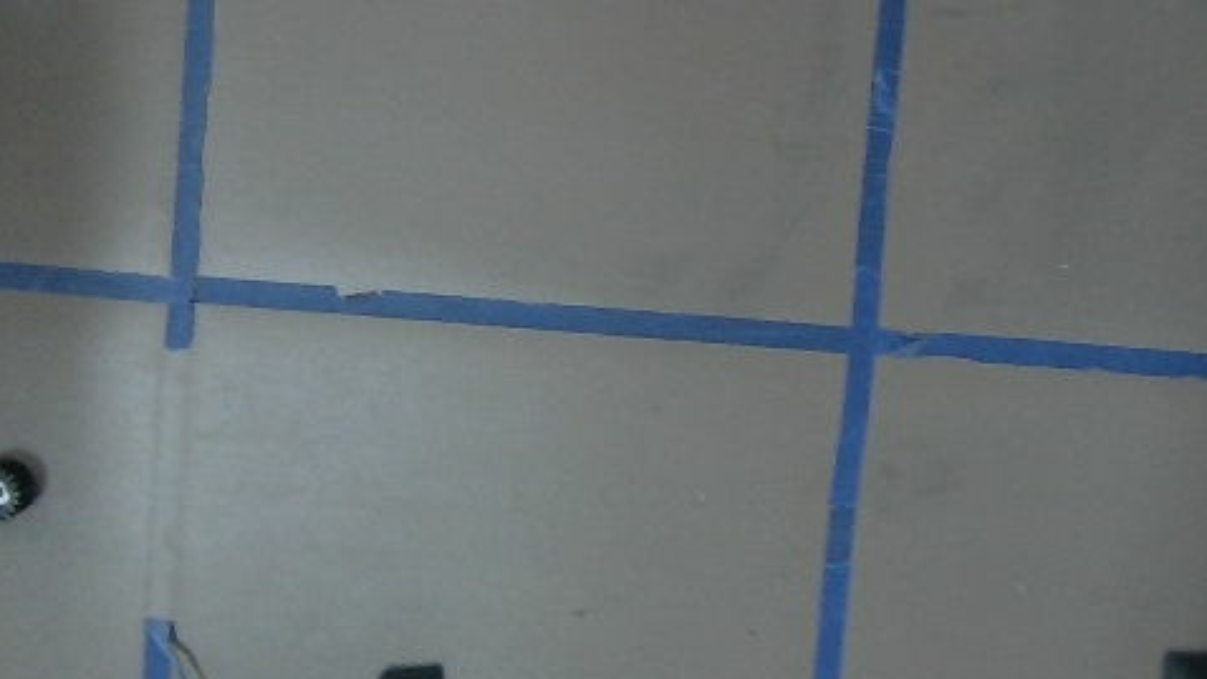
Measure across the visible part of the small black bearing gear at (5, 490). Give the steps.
True span ≈ 2.3 cm
Endpoints: (5, 458), (5, 521)
Apparent span = 521 - 458 = 63 px
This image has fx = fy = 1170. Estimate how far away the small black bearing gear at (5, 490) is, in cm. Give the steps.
Depth = focal length · true span / apparent span = 1170 · 2.3 / 63 = 42.7 cm
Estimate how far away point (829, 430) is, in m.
0.43
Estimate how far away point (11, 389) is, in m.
0.43
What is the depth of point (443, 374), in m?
0.43
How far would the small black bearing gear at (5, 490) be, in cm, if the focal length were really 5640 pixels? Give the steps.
Depth = focal length · true span / apparent span = 5640 · 2.3 / 63 = 205.9 cm
